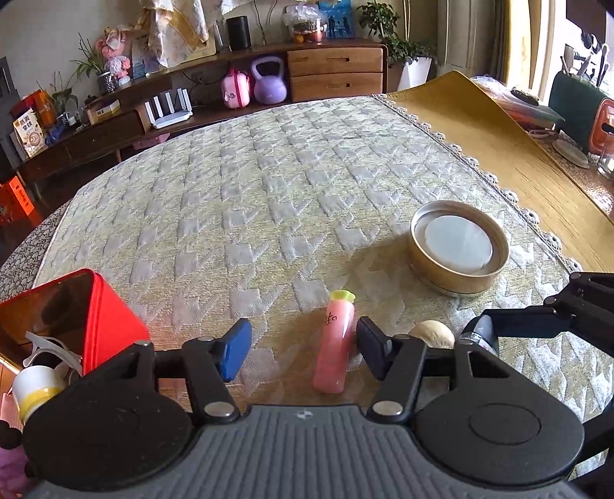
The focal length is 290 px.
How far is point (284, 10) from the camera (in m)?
1.207
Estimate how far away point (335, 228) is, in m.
0.225
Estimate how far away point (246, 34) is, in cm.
123.6
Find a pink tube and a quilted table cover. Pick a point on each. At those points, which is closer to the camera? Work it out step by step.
Pink tube: at (331, 366), depth ≈ 13.8 cm
Quilted table cover: at (254, 215), depth ≈ 24.5 cm
Depths: 13.8 < 24.5
Closer: pink tube
